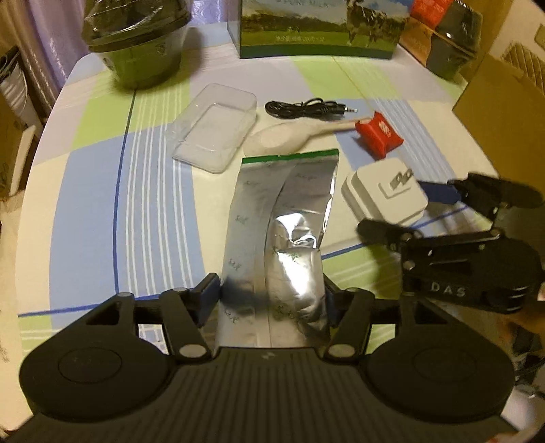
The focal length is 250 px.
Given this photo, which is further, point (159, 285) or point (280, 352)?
point (159, 285)

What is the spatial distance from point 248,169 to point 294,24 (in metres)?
0.260

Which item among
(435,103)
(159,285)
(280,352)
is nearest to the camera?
(280,352)

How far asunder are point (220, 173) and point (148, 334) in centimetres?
14.3

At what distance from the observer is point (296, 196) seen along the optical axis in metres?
0.137

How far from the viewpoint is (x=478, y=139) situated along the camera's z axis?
27.6 centimetres

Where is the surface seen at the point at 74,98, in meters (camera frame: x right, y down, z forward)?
(-0.279, -0.171, 0.257)

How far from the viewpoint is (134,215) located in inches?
7.57

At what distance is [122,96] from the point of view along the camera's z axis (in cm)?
25.8

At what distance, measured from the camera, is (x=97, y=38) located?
166mm

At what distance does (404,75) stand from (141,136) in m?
0.405

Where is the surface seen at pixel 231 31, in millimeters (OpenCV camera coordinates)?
(-57, -288, 316)

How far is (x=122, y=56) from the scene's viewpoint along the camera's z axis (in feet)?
0.656

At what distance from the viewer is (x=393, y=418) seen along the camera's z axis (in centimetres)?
3.5

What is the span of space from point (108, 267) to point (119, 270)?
0.45 inches

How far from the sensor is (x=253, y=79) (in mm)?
283

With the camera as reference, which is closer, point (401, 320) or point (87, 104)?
point (401, 320)

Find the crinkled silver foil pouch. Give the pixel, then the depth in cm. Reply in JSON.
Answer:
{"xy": [283, 218], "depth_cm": 13.5}
